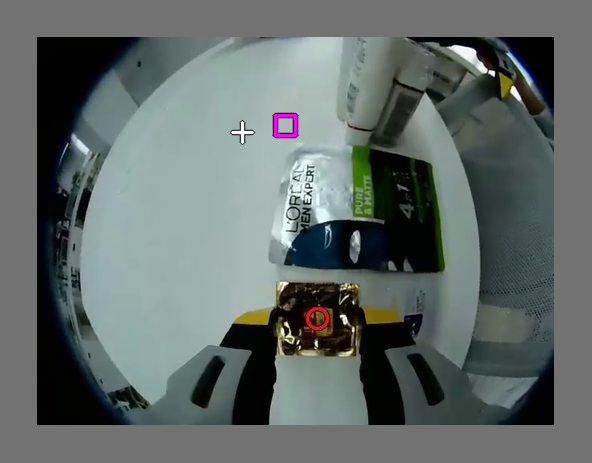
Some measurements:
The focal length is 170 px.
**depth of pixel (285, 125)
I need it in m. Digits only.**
0.16

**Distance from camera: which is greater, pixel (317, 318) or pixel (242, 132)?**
pixel (242, 132)

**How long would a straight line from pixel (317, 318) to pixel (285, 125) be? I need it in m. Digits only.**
0.20

